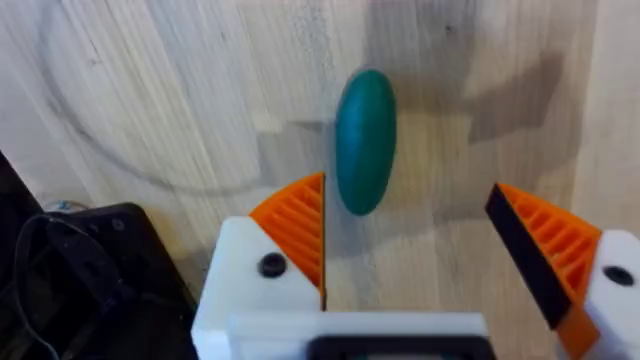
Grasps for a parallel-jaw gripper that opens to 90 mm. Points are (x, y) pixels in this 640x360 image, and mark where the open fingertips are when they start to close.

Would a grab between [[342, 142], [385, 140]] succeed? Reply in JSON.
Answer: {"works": false, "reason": "too_narrow"}

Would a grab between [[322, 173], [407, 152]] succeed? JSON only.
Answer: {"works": true}

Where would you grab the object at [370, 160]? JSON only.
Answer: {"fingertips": [[317, 142], [410, 141]]}

